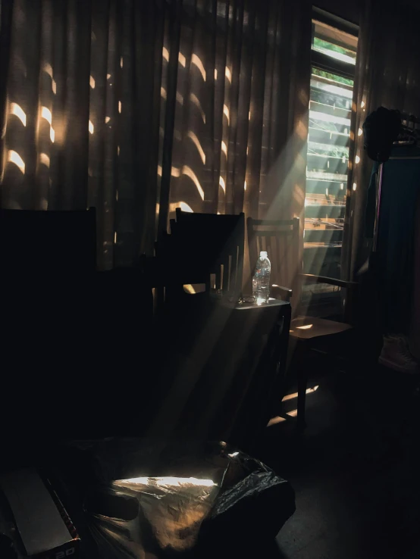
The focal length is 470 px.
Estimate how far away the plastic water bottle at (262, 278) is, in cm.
268.2
